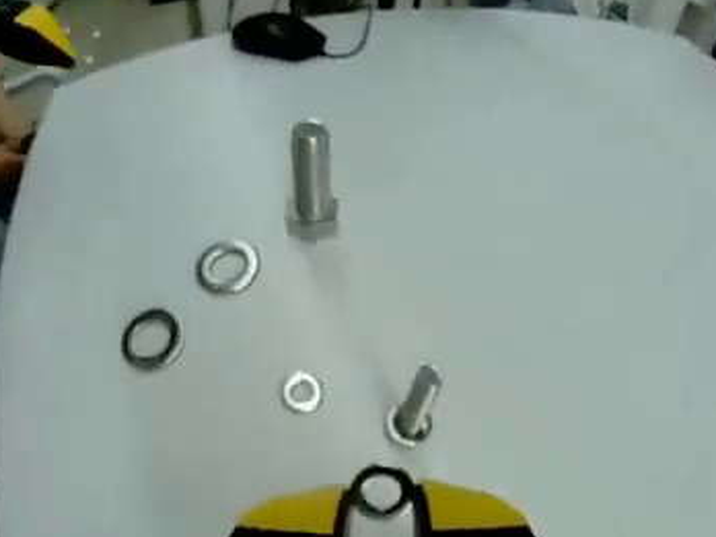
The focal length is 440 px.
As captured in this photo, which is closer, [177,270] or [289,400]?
[289,400]

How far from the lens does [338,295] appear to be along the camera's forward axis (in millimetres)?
230

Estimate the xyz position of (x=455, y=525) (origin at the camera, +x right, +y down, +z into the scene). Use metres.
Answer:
(0.020, 0.053, 0.078)

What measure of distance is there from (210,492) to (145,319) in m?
0.100

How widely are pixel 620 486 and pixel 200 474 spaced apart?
199 millimetres

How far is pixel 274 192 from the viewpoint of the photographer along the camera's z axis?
278 millimetres

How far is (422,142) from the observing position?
31.7 centimetres

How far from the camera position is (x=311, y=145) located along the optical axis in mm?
207

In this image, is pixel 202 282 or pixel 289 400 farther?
pixel 202 282

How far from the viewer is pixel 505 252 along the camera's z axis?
25.3 cm

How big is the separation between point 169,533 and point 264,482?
0.051 m

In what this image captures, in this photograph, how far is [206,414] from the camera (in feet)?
0.612

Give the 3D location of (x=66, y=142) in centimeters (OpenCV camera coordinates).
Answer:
(-26.6, -11.9, 32.4)

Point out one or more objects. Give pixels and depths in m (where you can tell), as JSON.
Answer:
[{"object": "small washer", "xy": [385, 494]}, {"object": "small bolt", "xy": [412, 402], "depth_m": 0.158}]

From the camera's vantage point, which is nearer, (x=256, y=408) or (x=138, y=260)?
(x=256, y=408)

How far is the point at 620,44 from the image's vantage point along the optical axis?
21.58 inches

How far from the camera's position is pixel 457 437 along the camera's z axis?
184mm
